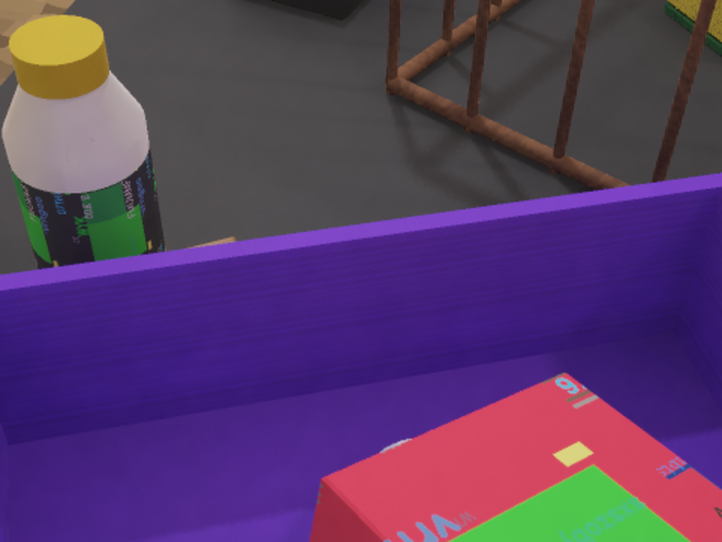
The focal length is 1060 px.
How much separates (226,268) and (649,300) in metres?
0.16

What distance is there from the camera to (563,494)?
0.870ft

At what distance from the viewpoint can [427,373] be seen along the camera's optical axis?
38.7 cm

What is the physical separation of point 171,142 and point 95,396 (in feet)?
0.55

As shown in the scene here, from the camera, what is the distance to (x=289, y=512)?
0.34 m

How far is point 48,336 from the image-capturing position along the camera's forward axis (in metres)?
0.33

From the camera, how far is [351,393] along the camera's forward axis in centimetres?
38.0

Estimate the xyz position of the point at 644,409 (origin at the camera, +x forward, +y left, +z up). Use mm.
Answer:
(377, -102, -50)

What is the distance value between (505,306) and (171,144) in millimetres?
193

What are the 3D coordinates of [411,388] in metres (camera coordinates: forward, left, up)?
(0.382, -0.018, -0.043)

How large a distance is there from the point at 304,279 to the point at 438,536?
0.12 metres

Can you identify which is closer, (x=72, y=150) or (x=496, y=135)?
(x=72, y=150)

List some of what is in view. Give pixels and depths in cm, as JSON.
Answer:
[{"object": "box", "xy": [540, 536], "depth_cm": 25.1}, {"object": "bottle", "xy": [78, 148], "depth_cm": 35.1}]

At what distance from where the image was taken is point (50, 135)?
349mm

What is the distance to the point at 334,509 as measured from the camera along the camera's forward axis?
25.6cm

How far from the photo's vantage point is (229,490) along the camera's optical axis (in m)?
0.35
